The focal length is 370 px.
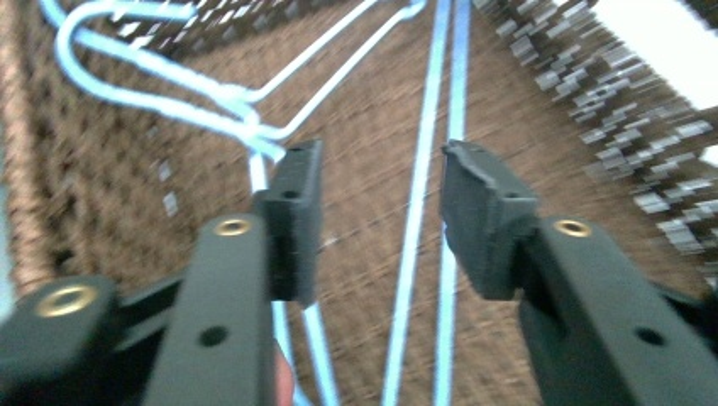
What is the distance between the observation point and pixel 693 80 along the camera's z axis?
0.551 feet

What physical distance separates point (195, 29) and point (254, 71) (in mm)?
54

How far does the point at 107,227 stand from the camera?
0.131 m

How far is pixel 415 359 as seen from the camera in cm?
18.5

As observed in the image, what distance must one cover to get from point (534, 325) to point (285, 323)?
14.3cm

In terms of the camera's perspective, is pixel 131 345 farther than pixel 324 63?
No

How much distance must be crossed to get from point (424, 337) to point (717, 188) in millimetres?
156

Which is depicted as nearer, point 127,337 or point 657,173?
point 127,337

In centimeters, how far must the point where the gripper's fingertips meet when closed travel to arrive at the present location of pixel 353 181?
11.5

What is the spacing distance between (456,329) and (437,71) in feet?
0.553

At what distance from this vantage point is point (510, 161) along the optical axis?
0.228m

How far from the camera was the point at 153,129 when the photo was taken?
228 mm

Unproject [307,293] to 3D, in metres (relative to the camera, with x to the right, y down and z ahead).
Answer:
(-0.013, 0.022, 0.090)

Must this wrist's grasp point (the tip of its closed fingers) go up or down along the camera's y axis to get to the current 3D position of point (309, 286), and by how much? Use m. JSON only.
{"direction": "down", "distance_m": 0.025}

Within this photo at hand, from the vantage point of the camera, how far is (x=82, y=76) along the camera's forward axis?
0.174 metres

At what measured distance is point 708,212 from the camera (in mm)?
180

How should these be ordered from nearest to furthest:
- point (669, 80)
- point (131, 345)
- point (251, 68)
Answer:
point (131, 345) < point (669, 80) < point (251, 68)

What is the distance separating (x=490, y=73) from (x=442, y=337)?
0.178 meters

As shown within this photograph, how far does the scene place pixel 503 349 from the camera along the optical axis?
187mm

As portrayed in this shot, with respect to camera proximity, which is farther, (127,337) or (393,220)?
(393,220)

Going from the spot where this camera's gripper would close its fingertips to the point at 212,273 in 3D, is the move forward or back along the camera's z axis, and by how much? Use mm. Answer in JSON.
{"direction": "back", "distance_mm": 43}

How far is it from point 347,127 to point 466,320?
0.135 metres

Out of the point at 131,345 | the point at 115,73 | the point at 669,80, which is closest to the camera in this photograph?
the point at 131,345

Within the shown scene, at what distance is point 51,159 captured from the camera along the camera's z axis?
11.4cm

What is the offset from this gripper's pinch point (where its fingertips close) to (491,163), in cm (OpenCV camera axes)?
(3.1, -0.6, -1.0)

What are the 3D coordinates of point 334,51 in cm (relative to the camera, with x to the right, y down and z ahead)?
(-1.8, -10.8, 26.1)

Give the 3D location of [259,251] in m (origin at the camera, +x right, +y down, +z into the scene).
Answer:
(-0.019, 0.009, 0.070)
